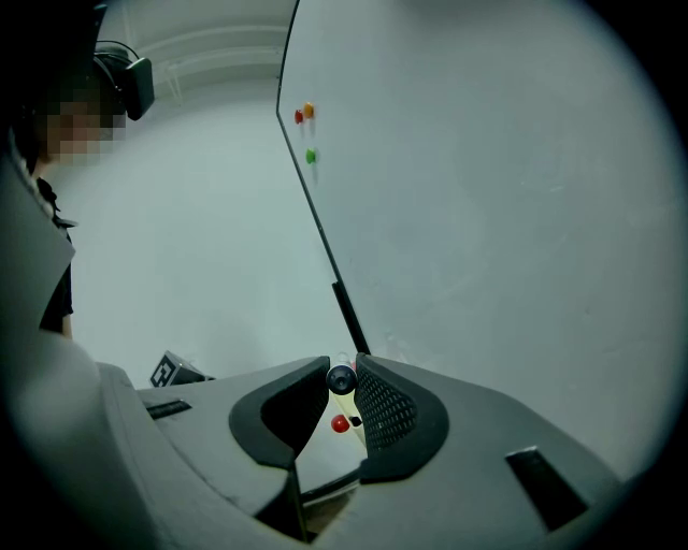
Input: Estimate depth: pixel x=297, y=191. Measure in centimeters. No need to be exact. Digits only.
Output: 51
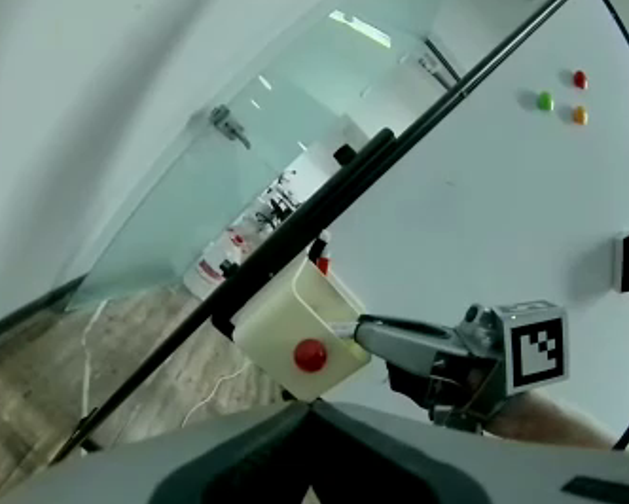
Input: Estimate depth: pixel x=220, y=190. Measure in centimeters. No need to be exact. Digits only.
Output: 128
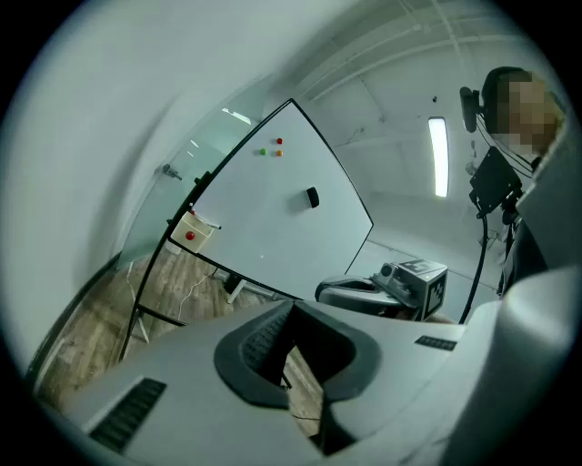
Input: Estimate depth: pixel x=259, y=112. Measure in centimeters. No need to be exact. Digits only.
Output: 149
